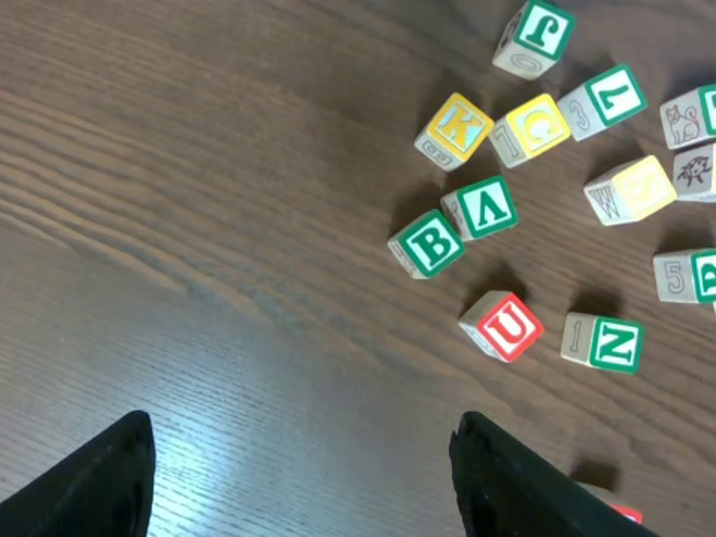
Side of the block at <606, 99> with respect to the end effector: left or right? Right.
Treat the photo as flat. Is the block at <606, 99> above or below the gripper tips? The block at <606, 99> appears above the gripper tips in the photo.
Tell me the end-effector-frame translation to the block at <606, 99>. Go 179 millimetres to the right, 38 millimetres up and 226 millimetres forward.
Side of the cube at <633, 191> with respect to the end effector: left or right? Right.
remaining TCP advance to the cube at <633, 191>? Something like 203 millimetres.
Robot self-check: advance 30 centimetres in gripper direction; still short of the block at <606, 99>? no
